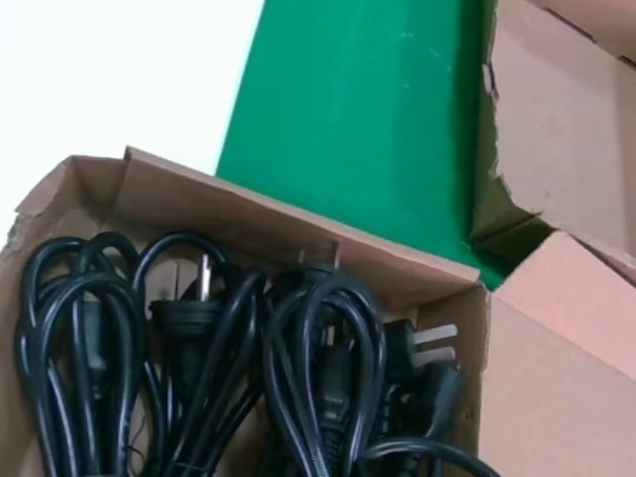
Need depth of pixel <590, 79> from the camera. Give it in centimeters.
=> 48.1 cm
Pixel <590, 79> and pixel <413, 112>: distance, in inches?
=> 7.8 in
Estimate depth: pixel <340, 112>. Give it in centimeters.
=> 34.9 cm
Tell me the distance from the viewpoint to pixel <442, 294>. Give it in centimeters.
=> 29.5 cm
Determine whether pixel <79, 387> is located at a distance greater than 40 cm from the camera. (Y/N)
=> N
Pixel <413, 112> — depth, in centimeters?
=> 37.6 cm
